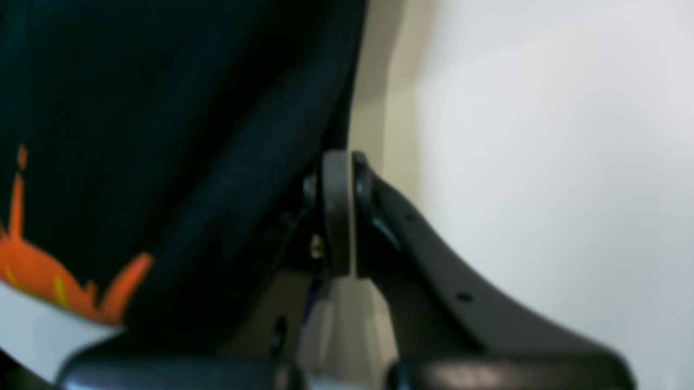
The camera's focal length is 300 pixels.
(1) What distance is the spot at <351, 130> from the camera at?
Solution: 12.8 cm
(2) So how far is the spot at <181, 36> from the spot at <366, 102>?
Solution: 8.9 cm
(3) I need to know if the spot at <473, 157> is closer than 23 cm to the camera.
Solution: yep
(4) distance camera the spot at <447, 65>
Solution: 12.5 cm
